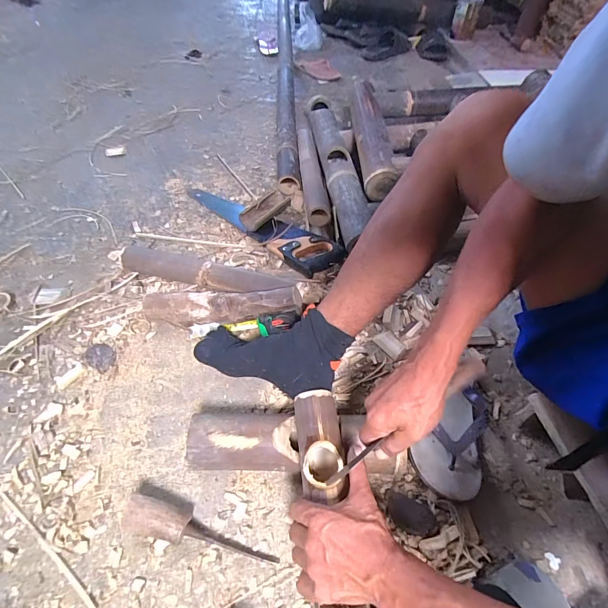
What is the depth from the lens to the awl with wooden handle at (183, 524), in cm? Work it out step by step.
Edge pixels: (124, 523), (279, 561)
True span parallel to the image plane ≈ 20.5 cm
Apparent span = √((279 - 124)² + (561 - 523)²) = 160 px
Focal length ≈ 350 px
Depth = focal length × true span / apparent span = 350 × 20.5 / 160 = 44.8 cm
